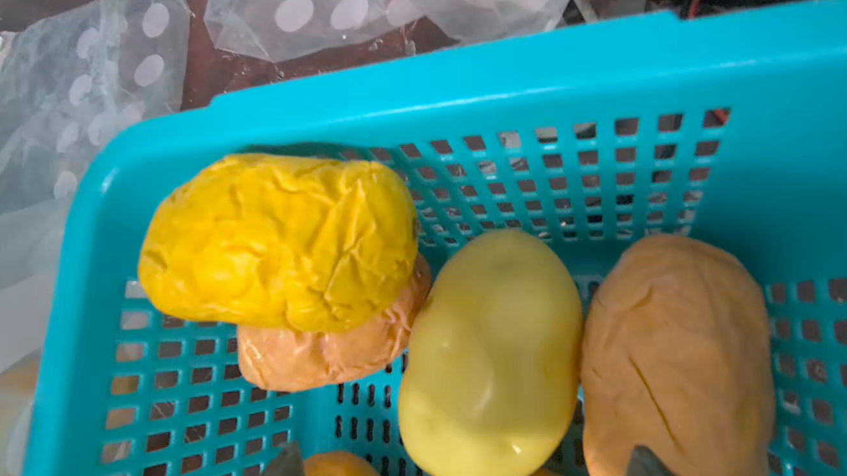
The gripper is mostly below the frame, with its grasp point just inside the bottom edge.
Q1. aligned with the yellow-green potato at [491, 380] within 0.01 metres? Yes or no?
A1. no

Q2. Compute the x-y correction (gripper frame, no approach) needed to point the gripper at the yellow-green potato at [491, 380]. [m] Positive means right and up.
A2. (0.009, -0.021)

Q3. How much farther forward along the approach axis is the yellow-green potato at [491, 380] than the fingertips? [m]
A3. 0.045

